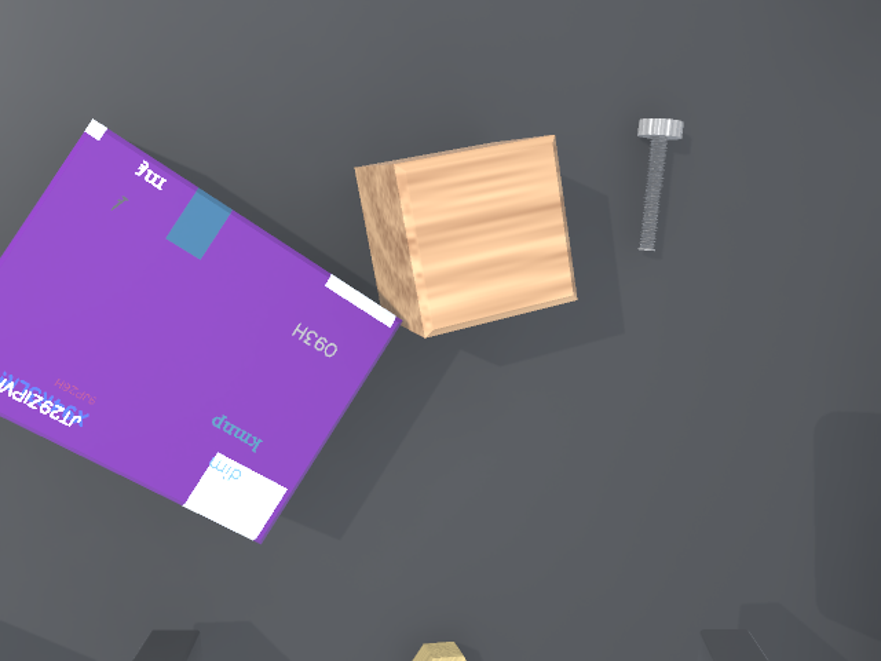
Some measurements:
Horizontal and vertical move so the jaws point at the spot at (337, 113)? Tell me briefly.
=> About 22 mm to the left and 100 mm up.
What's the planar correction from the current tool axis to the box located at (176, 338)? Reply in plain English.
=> 46 mm to the left and 64 mm up in the end effector's frame.
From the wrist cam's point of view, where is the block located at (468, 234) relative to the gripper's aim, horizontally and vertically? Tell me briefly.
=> 3 mm to the right and 80 mm up.
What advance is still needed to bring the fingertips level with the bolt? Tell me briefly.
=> Close to 49 mm.
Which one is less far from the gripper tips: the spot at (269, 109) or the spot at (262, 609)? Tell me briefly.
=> The spot at (262, 609) — that one's closer.
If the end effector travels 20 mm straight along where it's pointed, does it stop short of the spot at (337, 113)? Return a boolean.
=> True
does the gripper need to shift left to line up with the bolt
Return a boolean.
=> False
